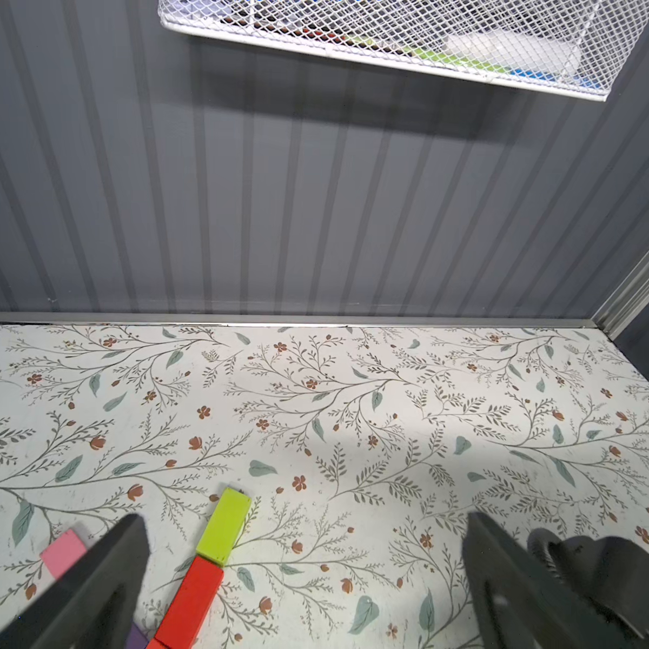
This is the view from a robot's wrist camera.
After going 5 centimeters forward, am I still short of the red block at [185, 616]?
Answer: Yes
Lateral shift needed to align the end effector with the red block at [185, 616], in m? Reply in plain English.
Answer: Measured sideways from the fingers, the position of the red block at [185, 616] is 0.096 meters left.
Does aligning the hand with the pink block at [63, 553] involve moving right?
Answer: No
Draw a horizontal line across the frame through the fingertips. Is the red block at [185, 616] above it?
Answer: No.
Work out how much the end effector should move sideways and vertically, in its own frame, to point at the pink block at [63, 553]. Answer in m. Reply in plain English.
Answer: The alignment correction needed for the pink block at [63, 553] in the gripper frame is 0.210 meters left and 0.223 meters down.
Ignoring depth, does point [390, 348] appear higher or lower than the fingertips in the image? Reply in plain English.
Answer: Point [390, 348] is higher in the image.
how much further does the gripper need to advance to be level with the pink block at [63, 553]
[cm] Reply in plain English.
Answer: The forward distance from the fingertips along the approach axis to the pink block at [63, 553] is 13.7 centimeters.
